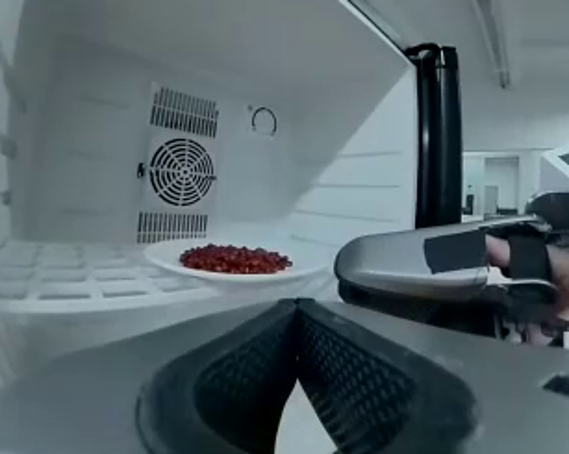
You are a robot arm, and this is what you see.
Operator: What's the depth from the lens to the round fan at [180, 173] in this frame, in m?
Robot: 0.317 m or so.
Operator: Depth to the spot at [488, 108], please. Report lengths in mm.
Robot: I'd estimate 4400 mm.
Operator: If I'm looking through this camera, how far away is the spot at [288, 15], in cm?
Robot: It's roughly 19.4 cm from the lens.
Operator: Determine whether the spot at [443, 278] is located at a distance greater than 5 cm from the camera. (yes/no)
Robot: yes
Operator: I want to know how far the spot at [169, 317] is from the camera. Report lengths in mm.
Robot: 153 mm or so.
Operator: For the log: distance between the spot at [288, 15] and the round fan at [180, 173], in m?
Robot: About 0.212 m.
